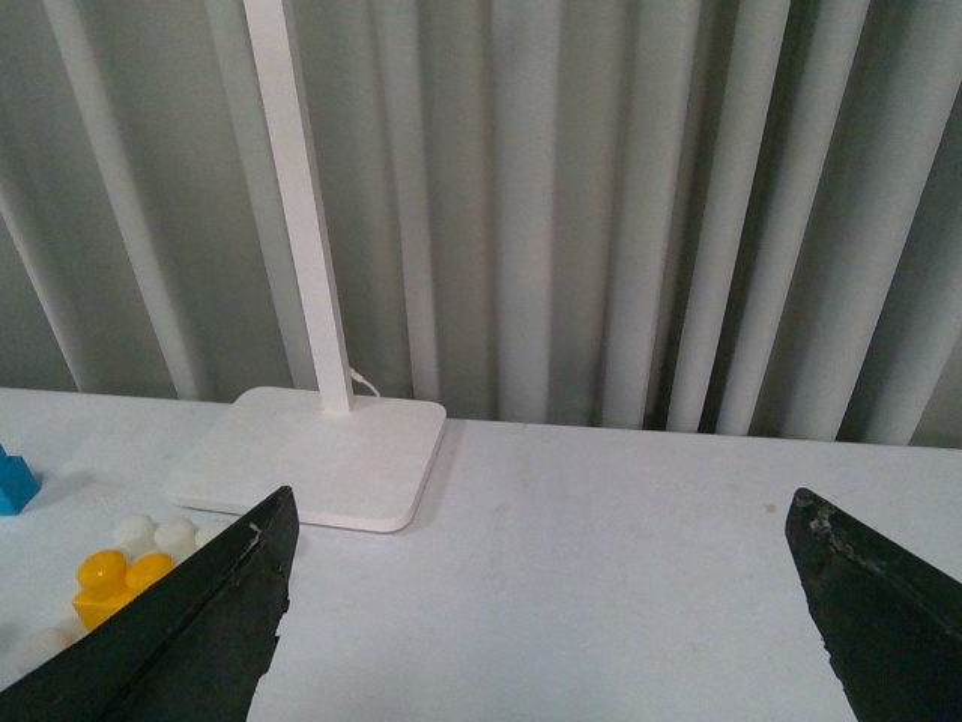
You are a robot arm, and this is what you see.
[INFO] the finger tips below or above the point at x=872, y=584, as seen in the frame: above
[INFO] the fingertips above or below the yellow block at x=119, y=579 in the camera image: above
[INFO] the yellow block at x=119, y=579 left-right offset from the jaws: left 255 mm
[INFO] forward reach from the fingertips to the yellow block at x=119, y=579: 201 mm
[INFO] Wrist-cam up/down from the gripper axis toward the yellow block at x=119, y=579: down
